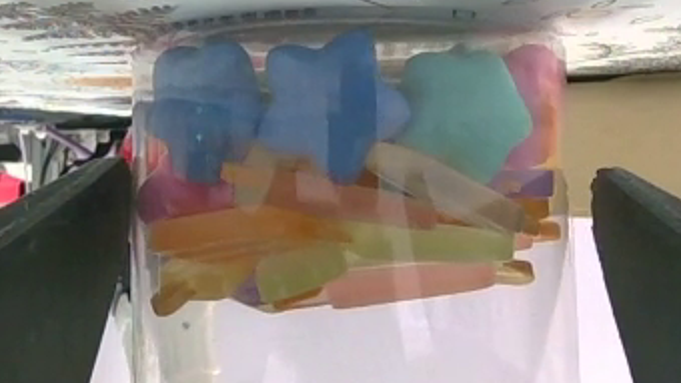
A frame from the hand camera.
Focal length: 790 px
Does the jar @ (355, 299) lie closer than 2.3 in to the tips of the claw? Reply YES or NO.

YES

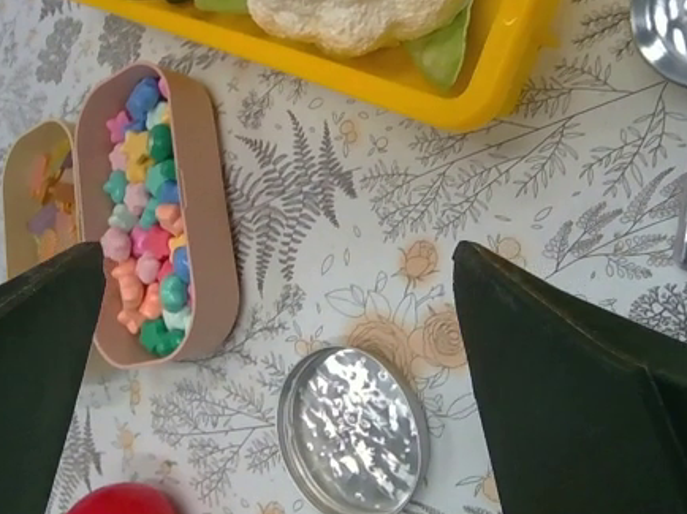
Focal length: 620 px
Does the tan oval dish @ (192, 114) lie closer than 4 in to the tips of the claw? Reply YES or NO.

NO

